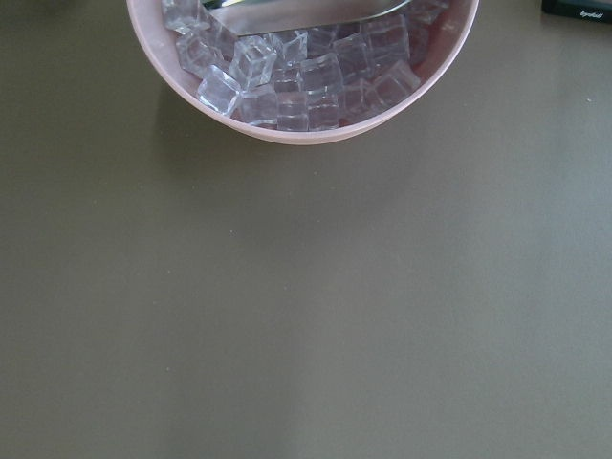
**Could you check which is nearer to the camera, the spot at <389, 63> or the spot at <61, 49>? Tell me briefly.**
That would be the spot at <389, 63>.

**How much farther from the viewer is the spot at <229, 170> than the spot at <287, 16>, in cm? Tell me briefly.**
It's 6.7 centimetres farther away.

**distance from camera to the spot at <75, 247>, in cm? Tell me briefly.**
Estimated at 33.1 centimetres.

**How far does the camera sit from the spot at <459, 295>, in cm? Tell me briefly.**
Somewhere near 32.0 centimetres.

